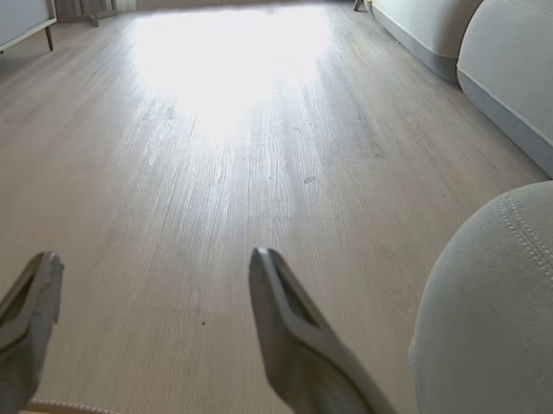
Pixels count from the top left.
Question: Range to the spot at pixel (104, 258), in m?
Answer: 0.912 metres

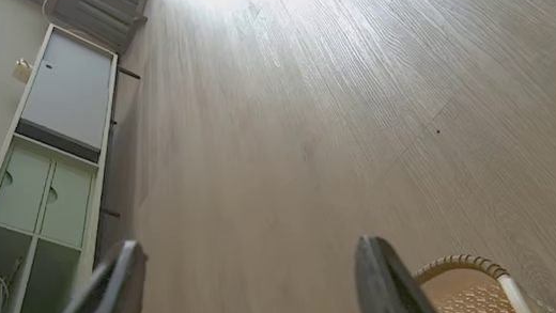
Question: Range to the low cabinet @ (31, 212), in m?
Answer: 1.623 metres

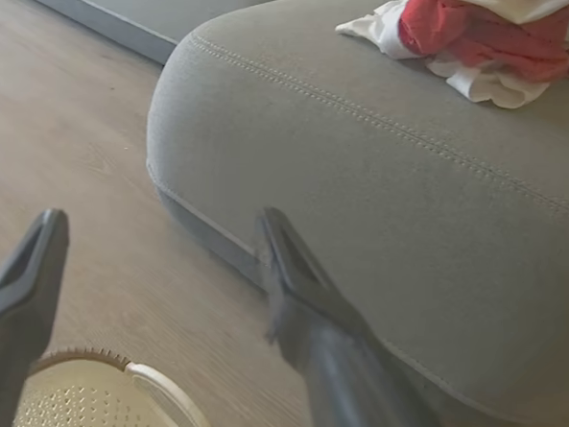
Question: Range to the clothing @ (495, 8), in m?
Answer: 0.447 metres

